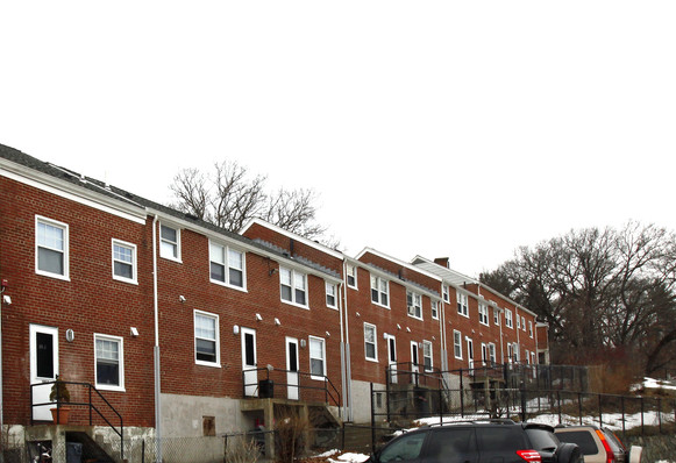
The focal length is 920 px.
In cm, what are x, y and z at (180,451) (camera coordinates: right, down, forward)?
(-438, 618, 2520)

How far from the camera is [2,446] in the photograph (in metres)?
19.2

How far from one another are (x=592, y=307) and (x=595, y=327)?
156 centimetres

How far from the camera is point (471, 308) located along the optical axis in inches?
2250

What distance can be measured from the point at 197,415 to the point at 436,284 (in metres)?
27.2

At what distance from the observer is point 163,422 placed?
25.0 meters

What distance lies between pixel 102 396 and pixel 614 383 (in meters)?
29.8

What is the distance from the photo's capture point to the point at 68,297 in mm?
22765

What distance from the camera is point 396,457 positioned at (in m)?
14.0

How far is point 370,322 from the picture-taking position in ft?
134

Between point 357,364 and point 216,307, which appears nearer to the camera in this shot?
point 216,307

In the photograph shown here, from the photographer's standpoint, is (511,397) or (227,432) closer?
(227,432)

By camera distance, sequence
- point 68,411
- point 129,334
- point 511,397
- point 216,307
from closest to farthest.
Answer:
point 68,411 → point 129,334 → point 216,307 → point 511,397

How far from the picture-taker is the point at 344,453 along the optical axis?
2680cm

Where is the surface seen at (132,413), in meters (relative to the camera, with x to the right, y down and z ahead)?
(-5.44, 4.82, 23.78)

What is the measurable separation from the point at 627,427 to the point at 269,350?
45.3 feet

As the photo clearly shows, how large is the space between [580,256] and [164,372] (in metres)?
55.5

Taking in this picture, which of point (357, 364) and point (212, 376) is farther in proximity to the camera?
point (357, 364)

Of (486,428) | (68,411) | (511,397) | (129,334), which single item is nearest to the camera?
(486,428)

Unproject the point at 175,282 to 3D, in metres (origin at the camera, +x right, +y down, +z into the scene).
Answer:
(-4.83, 1.49, 27.02)

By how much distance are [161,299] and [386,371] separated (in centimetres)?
1715

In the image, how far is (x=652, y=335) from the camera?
72.2 m

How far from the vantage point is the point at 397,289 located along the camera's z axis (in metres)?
45.0
